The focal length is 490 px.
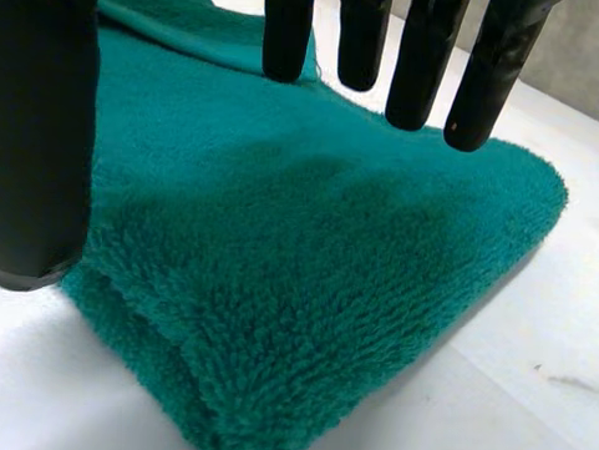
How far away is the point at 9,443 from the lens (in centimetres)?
10.9

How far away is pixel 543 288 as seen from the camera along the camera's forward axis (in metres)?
0.231

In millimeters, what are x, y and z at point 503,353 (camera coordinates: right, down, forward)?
(75, 47, 185)

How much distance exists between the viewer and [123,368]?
0.132 meters

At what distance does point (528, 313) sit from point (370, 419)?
0.105m

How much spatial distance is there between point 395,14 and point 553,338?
2.092 ft

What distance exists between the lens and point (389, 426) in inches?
5.56

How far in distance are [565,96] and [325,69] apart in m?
0.388

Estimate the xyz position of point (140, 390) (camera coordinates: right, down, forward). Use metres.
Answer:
(-0.042, 0.044, 0.129)

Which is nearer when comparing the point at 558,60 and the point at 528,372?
the point at 528,372

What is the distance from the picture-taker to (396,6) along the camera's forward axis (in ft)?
2.380

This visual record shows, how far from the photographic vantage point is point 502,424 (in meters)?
0.157

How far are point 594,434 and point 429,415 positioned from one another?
6.3 cm

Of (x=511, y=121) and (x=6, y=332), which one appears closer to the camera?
(x=6, y=332)

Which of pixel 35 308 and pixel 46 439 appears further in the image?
pixel 35 308

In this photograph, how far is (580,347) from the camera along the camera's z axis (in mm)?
204

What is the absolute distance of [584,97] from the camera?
0.608 meters
